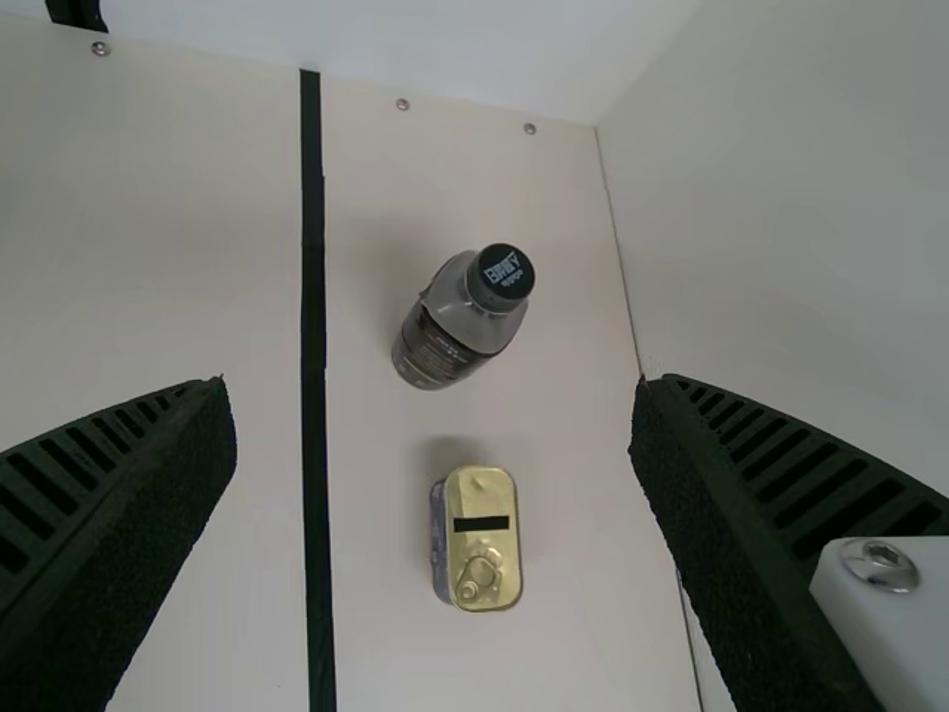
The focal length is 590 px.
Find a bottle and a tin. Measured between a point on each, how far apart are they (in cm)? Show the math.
Bottle: pixel (445, 334), depth ≈ 38.2 cm
Tin: pixel (478, 542), depth ≈ 41.6 cm
Gap in the image plane ≈ 14.9 cm
Depth gap = 41.6 - 38.2 = 3.4 cm
Total distance = √(gap in the image plane² + depth gap²) = √(14.9² + 3.4²) = 15.3 cm
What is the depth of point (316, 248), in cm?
49.0
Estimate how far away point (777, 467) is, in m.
0.081
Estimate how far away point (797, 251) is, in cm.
42.2
